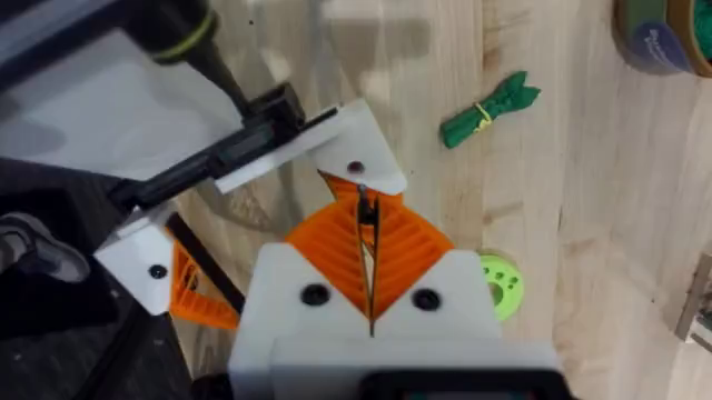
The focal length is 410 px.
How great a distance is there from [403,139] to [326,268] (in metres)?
0.268

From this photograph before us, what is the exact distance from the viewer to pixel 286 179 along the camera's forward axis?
410 millimetres

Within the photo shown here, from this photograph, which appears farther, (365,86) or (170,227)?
(365,86)

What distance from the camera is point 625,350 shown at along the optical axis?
54.7cm

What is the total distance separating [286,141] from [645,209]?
456 millimetres

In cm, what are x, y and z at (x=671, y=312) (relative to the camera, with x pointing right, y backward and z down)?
(40.6, -53.1, 15.6)

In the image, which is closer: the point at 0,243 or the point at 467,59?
the point at 467,59

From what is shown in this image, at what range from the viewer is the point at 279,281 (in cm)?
14.5

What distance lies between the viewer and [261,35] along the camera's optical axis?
359 millimetres

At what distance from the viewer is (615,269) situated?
1.625 ft

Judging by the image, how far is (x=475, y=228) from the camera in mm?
453

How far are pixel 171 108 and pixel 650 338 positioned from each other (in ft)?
2.112

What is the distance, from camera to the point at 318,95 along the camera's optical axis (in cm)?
38.4

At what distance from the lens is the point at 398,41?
1.228 ft

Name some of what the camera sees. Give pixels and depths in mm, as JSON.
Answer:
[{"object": "bucket", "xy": [664, 40], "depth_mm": 332}]

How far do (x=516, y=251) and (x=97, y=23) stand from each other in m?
0.465

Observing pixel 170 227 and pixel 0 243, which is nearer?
pixel 170 227

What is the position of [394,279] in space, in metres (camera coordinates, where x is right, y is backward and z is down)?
(0.013, -0.156, 0.033)
